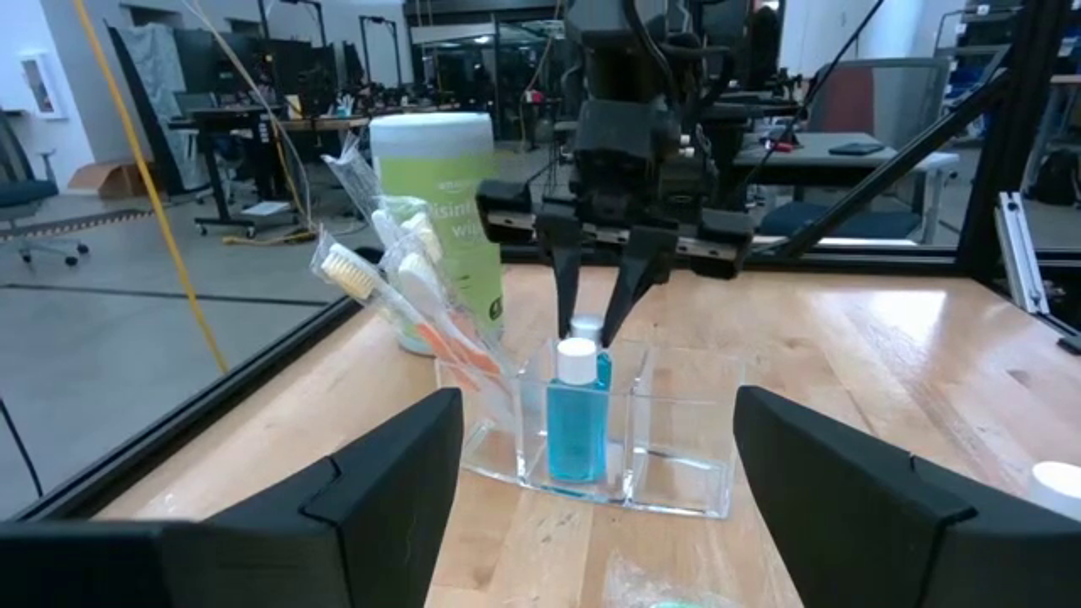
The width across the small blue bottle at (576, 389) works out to 3 cm.
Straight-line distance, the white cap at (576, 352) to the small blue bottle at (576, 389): 2 cm.
